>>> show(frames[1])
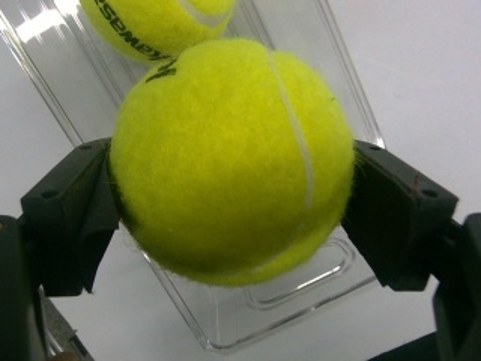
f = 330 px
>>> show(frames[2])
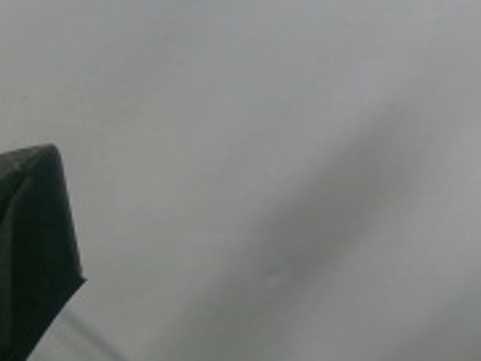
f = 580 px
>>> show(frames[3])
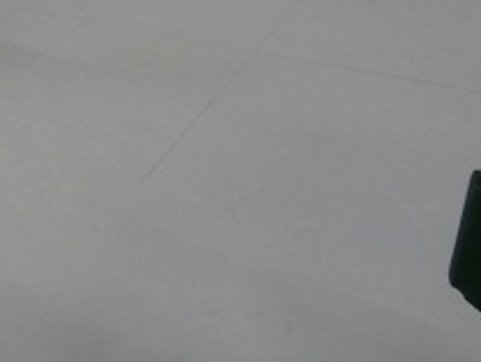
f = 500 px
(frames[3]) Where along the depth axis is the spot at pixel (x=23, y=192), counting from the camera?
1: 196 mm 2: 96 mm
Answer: 1
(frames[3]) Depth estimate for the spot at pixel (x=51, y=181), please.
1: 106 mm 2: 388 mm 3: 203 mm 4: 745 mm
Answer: 3
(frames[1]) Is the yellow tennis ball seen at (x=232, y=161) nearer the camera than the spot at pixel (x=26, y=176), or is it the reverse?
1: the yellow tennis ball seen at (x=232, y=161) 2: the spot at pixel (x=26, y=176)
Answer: 1
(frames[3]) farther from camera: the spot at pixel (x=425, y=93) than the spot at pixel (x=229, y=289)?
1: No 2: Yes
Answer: 2
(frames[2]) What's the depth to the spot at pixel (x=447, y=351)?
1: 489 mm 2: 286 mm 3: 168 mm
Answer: 3
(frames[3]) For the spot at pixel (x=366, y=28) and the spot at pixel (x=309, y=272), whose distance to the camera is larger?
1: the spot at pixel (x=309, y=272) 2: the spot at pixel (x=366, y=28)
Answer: 2
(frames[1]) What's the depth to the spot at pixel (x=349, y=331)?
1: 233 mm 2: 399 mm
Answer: 1
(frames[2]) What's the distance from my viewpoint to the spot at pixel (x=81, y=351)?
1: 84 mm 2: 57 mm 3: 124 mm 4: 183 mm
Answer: 4
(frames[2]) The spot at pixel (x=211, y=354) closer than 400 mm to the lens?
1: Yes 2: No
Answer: 1
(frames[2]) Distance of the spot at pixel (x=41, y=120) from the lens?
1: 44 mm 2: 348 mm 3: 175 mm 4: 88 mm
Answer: 3
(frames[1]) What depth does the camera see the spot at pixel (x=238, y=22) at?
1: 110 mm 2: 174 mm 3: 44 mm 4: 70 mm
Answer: 2
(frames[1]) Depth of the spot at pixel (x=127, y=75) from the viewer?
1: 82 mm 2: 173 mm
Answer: 2
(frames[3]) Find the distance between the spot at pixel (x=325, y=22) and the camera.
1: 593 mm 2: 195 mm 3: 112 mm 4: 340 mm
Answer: 4
